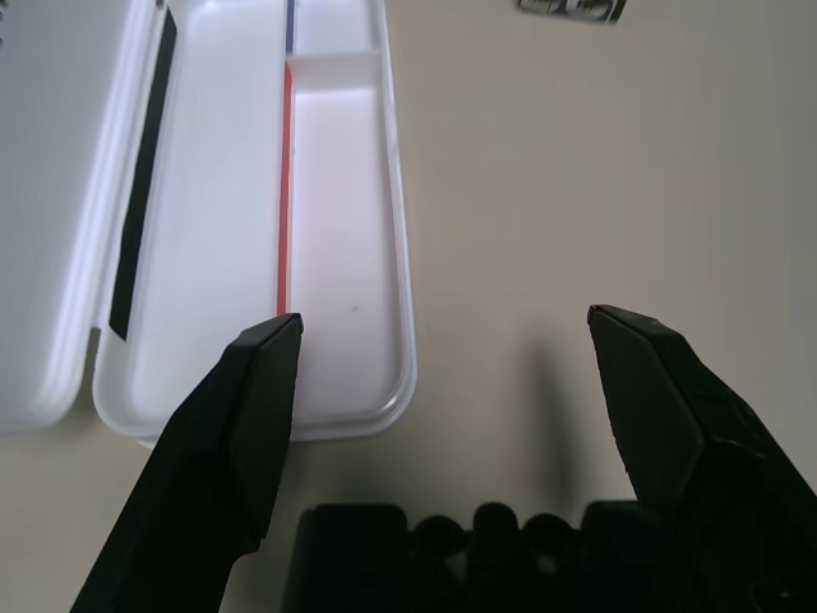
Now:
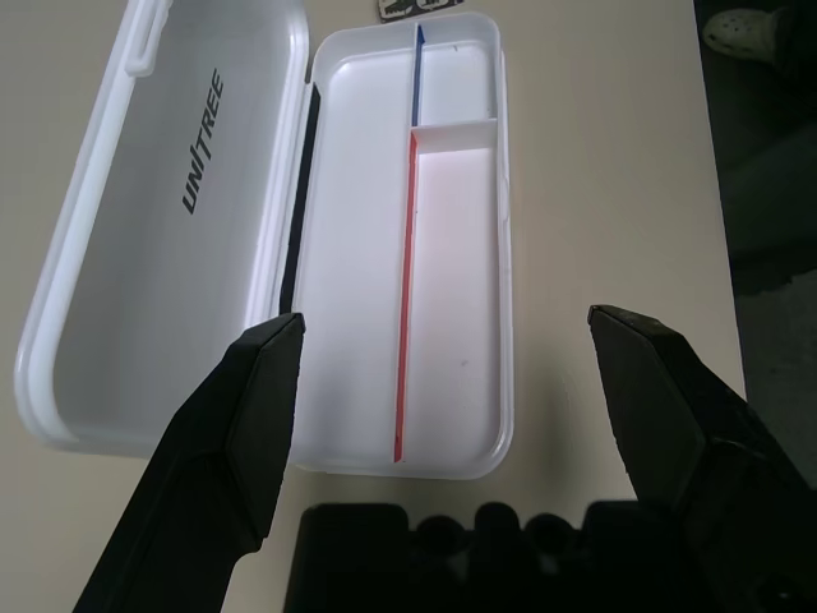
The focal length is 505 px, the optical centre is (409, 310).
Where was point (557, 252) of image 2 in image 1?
hidden
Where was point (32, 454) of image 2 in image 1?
out of view
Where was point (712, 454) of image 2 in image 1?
on the gripper
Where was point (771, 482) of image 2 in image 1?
on the gripper
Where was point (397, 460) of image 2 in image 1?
hidden
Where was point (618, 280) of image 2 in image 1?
hidden
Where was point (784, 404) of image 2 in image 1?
hidden
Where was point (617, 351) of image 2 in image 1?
on the gripper
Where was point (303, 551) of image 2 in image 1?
on the gripper
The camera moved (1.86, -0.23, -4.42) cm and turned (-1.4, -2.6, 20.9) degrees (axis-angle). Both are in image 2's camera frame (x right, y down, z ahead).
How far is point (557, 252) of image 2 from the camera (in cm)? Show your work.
Same point in image 1: hidden, so can't triangulate
Estimated depth: about 19.4 cm
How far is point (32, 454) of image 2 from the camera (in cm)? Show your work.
Same point in image 1: out of view, so can't triangulate
Estimated depth: about 19.8 cm
